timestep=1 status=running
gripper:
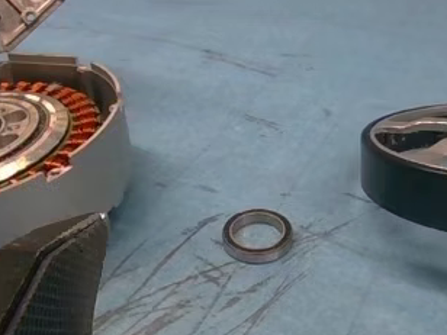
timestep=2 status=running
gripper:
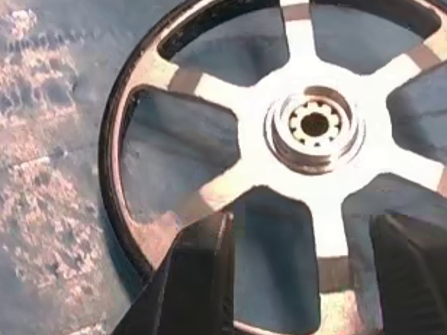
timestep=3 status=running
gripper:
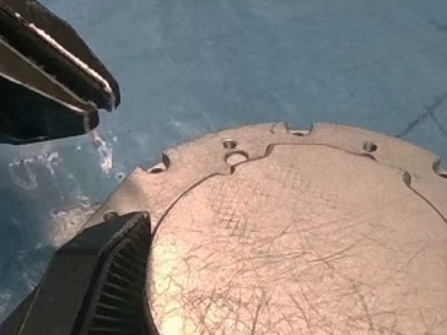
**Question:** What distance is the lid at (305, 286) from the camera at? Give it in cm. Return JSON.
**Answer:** {"result_cm": 9.3}

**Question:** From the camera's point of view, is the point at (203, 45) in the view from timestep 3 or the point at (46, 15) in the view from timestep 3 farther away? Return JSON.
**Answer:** {"result": "point at (203, 45) in the view from timestep 3"}

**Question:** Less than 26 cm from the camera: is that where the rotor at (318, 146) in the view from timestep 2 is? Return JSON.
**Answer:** {"result": true}

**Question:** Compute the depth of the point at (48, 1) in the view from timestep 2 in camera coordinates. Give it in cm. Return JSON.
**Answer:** {"result_cm": 14.1}

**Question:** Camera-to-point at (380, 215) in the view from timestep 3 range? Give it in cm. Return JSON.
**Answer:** {"result_cm": 10.4}

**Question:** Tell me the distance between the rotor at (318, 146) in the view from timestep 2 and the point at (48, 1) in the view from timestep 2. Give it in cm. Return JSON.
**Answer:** {"result_cm": 7.9}

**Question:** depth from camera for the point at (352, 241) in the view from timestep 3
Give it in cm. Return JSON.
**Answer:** {"result_cm": 10.0}

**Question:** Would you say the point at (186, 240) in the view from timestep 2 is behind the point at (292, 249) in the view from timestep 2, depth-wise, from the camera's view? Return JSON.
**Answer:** {"result": false}

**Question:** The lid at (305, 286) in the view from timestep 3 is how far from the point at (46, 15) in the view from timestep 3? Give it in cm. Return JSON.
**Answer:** {"result_cm": 7.7}

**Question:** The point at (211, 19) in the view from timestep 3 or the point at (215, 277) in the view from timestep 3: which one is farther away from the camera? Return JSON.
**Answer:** {"result": "point at (211, 19) in the view from timestep 3"}

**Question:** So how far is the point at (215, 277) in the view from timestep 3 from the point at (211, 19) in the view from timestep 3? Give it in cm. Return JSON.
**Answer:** {"result_cm": 16.0}

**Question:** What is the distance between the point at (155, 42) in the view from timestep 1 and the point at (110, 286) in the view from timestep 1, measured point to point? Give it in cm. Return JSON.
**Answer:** {"result_cm": 17.1}

